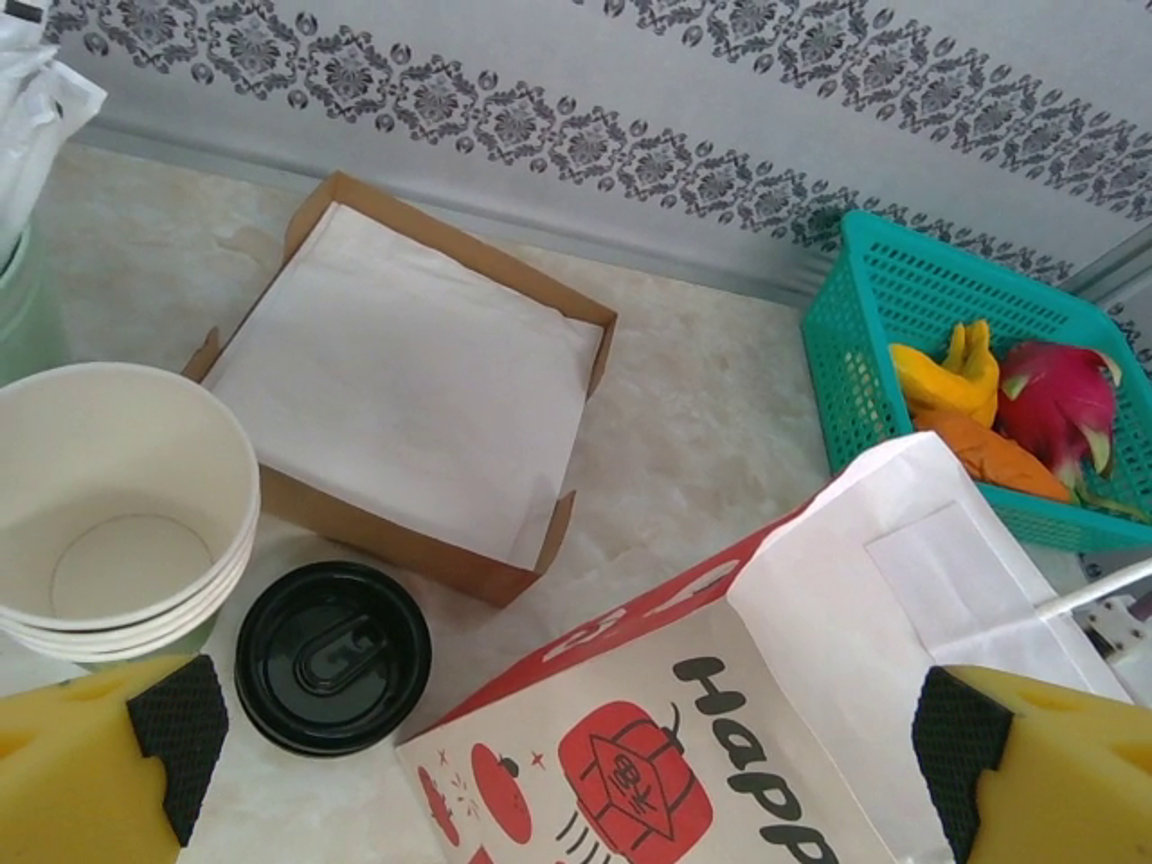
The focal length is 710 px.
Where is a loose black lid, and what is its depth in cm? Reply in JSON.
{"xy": [333, 654], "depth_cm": 34.9}
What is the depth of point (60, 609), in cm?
28.4
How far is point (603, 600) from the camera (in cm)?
44.4
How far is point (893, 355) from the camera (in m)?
0.555
